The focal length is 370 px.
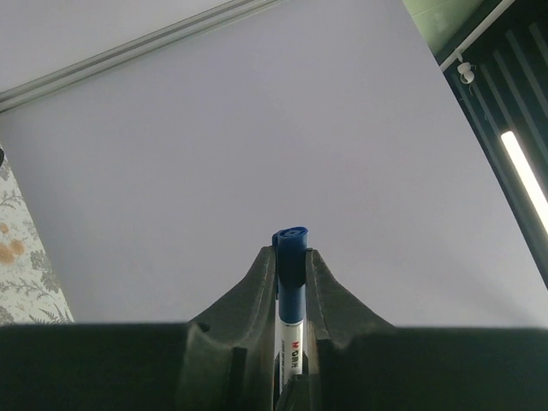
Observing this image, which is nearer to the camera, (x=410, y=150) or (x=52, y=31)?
(x=52, y=31)

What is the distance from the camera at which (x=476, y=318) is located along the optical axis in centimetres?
79.7

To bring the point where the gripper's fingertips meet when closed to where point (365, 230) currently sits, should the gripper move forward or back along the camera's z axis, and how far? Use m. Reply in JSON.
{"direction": "forward", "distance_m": 0.668}

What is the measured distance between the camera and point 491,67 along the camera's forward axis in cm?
225.6

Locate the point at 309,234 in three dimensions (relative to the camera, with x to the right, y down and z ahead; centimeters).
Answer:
(8.0, 6.4, 81.7)

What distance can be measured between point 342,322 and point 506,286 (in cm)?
90.7

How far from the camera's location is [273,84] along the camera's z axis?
849 mm

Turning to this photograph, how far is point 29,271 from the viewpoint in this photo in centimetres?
67.6

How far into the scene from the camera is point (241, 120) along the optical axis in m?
0.842

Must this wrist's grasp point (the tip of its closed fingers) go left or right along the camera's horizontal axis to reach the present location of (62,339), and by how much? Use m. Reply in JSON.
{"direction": "left", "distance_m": 0.027}

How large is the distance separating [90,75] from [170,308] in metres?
0.547

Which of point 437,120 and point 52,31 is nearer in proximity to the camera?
point 52,31

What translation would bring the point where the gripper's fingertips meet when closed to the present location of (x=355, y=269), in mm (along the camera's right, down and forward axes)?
(175, 122, 661)

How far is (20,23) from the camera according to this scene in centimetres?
67.9

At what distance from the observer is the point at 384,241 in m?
0.815

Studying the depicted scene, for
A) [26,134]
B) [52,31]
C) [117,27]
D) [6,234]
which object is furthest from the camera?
[26,134]

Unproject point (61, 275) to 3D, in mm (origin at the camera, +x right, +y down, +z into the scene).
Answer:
(-427, 141, 765)

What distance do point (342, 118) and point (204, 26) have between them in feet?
1.234

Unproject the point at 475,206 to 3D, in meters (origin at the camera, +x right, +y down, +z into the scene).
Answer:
(0.467, 0.003, 0.818)

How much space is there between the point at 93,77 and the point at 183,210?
36.2cm

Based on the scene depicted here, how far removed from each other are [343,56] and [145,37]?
1.469 ft

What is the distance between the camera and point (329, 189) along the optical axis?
0.826m

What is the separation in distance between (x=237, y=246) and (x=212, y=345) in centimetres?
78.2

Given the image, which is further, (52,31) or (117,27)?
(117,27)

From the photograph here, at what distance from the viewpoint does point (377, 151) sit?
83.3 cm

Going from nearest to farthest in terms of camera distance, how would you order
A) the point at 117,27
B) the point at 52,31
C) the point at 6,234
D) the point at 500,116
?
the point at 6,234, the point at 52,31, the point at 117,27, the point at 500,116

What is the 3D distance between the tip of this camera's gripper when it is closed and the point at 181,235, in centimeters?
70.1
